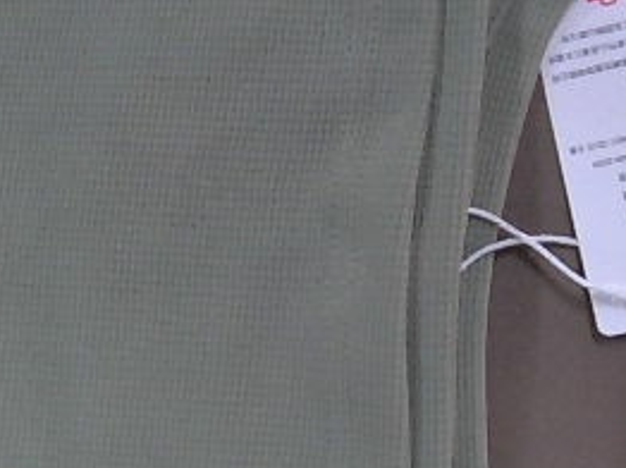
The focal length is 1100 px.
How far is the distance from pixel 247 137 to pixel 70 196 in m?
0.048

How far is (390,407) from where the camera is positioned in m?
0.271

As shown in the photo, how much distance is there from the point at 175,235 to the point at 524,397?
98 mm

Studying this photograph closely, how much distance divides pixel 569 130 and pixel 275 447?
0.109 meters

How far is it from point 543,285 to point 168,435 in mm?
103

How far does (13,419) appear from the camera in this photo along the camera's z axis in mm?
285

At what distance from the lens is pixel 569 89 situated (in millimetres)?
281

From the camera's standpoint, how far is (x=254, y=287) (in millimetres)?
281

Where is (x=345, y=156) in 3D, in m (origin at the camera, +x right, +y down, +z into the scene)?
(0.008, -0.019, 0.282)

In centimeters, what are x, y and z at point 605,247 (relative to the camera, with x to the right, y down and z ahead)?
(7.3, 0.3, 27.6)

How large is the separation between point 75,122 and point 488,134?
0.106 m

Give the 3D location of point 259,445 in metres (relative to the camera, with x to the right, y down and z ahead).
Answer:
(-0.014, 0.054, 0.278)

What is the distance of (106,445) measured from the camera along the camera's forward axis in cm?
28.2

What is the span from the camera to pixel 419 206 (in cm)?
28.0

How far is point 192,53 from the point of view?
0.288 metres

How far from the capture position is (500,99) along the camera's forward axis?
281 millimetres

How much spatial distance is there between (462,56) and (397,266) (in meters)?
0.055

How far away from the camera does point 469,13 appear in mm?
281
